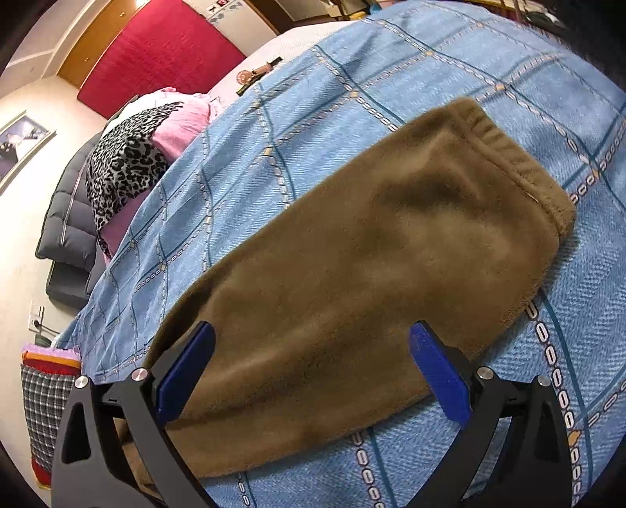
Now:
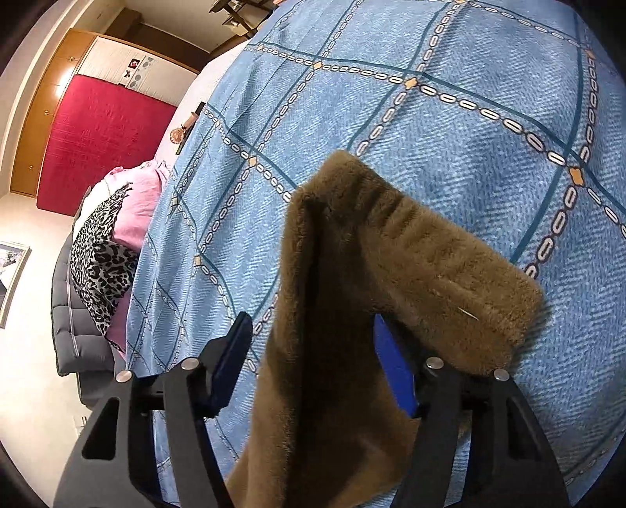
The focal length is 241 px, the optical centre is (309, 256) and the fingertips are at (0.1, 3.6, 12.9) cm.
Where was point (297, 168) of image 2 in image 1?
[399, 107]
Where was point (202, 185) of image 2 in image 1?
[293, 98]
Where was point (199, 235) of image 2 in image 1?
[276, 133]
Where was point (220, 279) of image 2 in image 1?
[285, 172]
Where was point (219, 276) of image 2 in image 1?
[284, 169]
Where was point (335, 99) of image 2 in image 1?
[440, 76]
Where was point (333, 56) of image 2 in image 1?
[444, 52]
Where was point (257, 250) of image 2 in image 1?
[342, 150]
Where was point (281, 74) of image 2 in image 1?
[397, 47]
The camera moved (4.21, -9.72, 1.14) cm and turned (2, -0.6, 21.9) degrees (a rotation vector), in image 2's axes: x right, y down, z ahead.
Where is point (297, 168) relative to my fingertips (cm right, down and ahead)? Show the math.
Same point in image 1: (399, 107)
Lens distortion: too large to triangulate
Depth ≈ 19.4 cm
Right of the camera ≈ -1.0 cm
Down from the camera ≈ -7.4 cm
Offset = (right, down, depth) − fingertips = (-1.0, -7.4, 19.4) − (0.1, 3.6, 12.9) = (-1.1, -11.0, 6.5) cm
Between the fingers? no
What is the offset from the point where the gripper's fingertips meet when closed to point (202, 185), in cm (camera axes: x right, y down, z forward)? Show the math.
Same point in image 1: (293, 98)
Lens distortion: too large to triangulate
Depth ≈ 29.1 cm
Right of the camera ≈ -14.5 cm
Down from the camera ≈ -9.5 cm
Offset = (right, down, depth) − fingertips = (-14.5, -9.5, 29.1) − (0.1, 3.6, 12.9) = (-14.6, -13.1, 16.2) cm
Between the fingers? no
